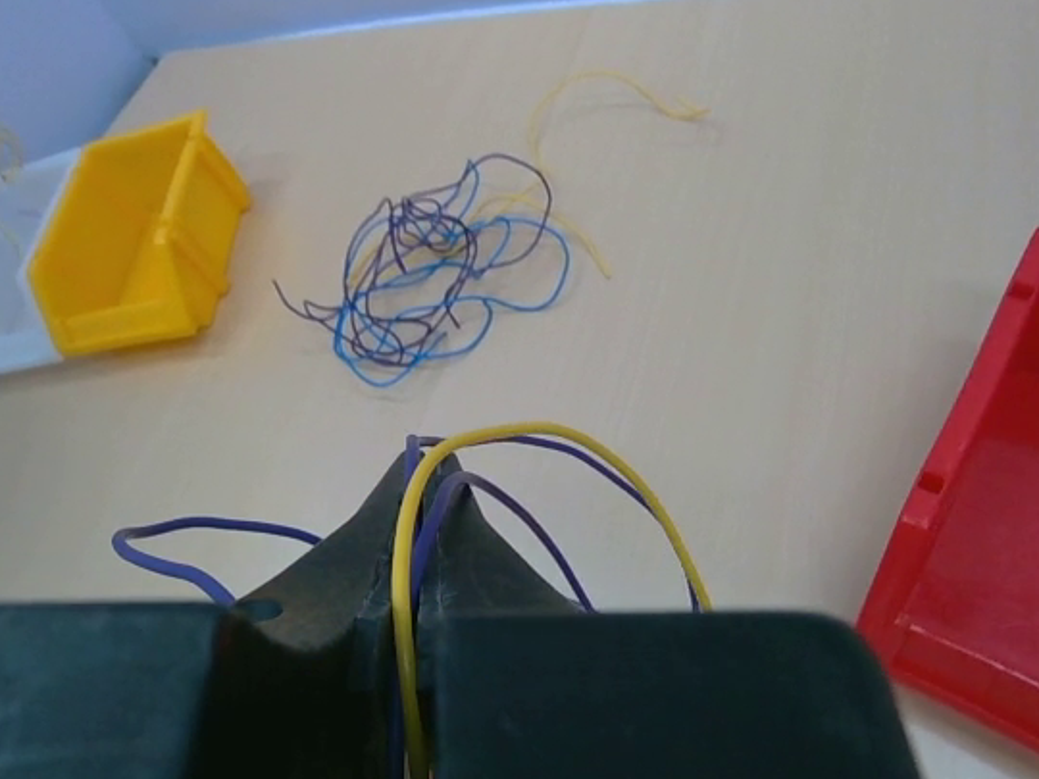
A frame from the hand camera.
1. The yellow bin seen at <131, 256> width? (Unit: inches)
6.6 inches
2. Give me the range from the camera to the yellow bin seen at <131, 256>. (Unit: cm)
63.0 centimeters
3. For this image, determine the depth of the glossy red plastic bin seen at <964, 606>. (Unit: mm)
298 millimeters
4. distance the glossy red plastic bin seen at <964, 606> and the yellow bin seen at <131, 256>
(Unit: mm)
607 millimeters
